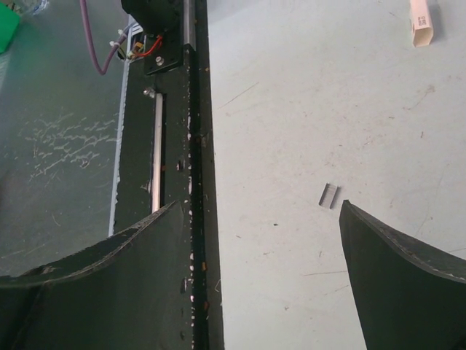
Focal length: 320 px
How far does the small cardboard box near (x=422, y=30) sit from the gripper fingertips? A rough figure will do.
It's 32 centimetres.
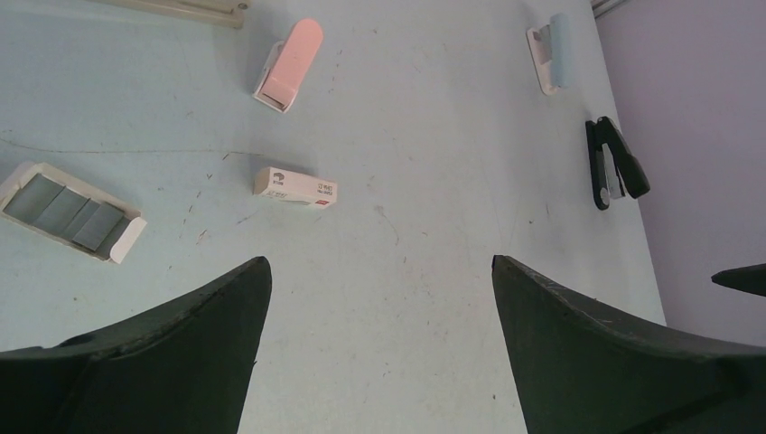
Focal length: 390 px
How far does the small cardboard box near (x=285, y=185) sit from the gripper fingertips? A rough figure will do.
It's 15 centimetres.
